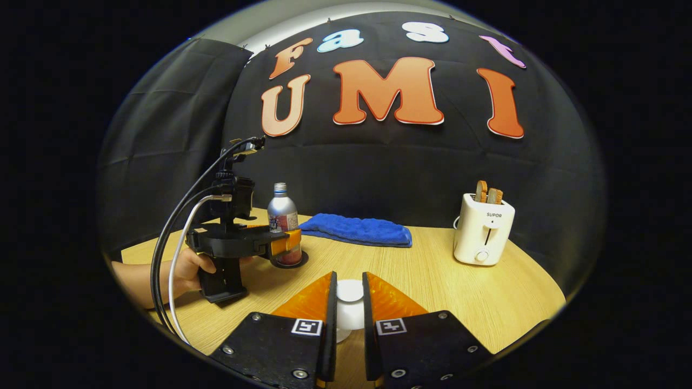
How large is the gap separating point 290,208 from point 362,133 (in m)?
0.38

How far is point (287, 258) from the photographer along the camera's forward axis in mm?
351

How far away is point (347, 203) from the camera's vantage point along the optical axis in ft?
2.10

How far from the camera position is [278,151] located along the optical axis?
2.276ft

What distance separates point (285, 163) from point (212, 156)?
56.2 centimetres

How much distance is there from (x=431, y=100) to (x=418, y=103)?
0.04m

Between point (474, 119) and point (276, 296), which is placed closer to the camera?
point (276, 296)

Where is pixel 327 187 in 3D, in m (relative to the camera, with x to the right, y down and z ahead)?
(-0.074, -0.051, 0.651)

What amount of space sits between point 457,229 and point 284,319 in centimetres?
49.9

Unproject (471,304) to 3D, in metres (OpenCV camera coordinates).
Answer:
(0.215, 0.208, 0.182)

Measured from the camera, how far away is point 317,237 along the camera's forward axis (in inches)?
20.74

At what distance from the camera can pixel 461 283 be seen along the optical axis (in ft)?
0.82

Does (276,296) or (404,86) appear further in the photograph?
(404,86)

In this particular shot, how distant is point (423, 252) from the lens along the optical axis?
41.3cm

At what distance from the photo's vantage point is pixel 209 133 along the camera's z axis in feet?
2.33

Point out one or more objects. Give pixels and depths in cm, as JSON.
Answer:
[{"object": "blue towel", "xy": [354, 229], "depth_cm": 51.5}, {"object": "white toaster", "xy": [483, 235], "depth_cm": 27.7}, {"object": "teacup lid", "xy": [349, 292], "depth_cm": 11.5}]

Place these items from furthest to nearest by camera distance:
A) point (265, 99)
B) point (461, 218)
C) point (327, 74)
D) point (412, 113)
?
point (265, 99), point (327, 74), point (412, 113), point (461, 218)

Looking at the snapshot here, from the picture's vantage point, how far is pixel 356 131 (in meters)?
0.54
